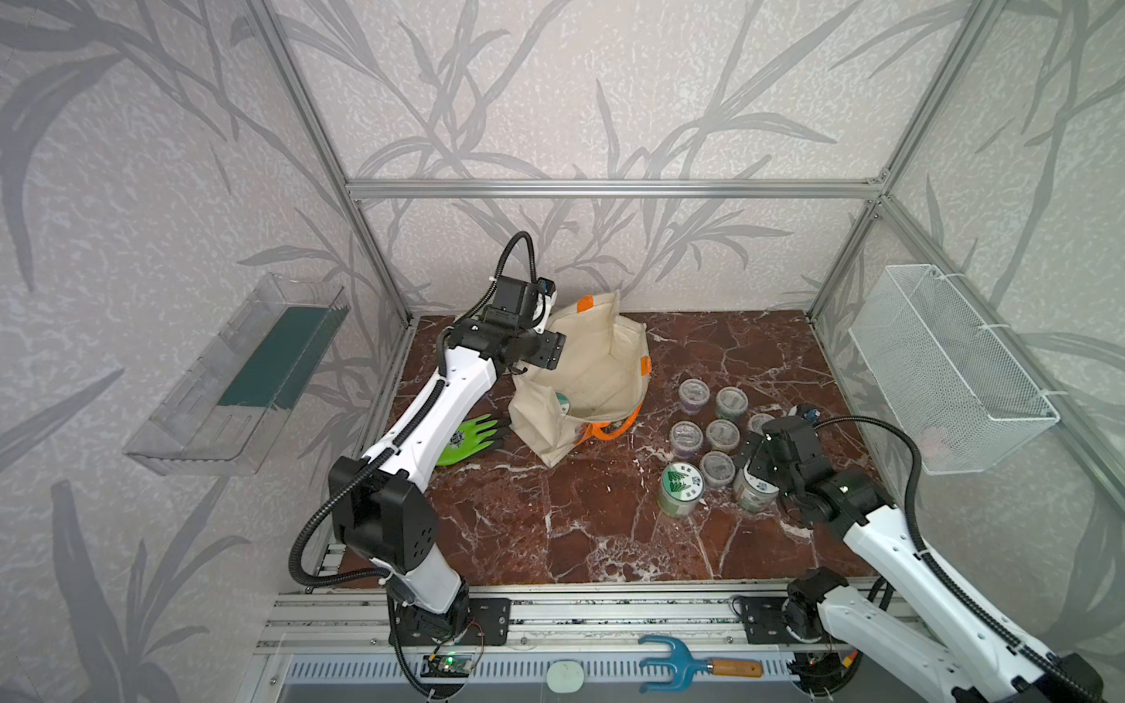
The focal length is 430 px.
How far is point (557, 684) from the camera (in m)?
0.680
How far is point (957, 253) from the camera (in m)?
0.804
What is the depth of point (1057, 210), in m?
0.631
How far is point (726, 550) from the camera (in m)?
0.833
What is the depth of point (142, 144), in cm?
55.0
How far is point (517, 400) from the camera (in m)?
0.870
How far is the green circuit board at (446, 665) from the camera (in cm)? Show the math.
Endpoints: (422, 665), (471, 665)
Physical span ≈ 8.5 cm
Span in the image = 471 - 422 = 49 px
Depth = focal length * physical span / span in the image = 430 * 8.5 / 49 = 74.6 cm
